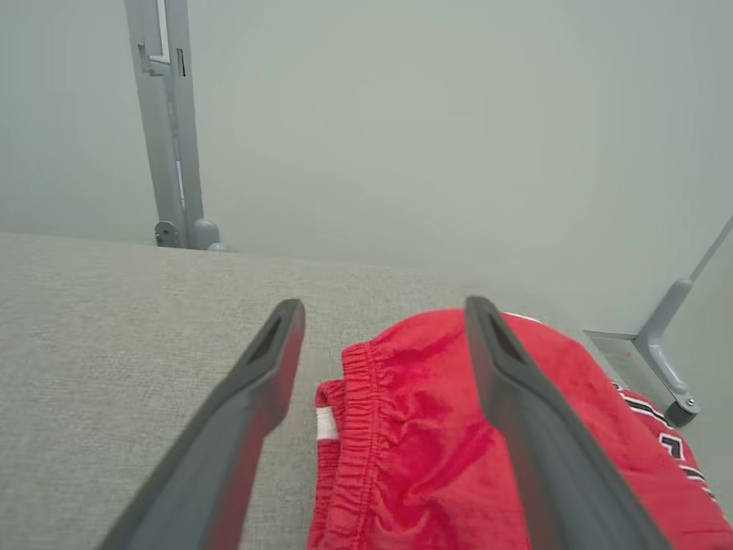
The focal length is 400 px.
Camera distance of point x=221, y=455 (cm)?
6.6cm
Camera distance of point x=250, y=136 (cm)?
50.4cm
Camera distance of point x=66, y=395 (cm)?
23.2cm
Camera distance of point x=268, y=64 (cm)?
46.2cm
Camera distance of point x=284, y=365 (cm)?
9.1cm
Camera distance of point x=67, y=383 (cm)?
23.8cm
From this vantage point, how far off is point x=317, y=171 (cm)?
52.7cm
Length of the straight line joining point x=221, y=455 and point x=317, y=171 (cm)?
49.1cm
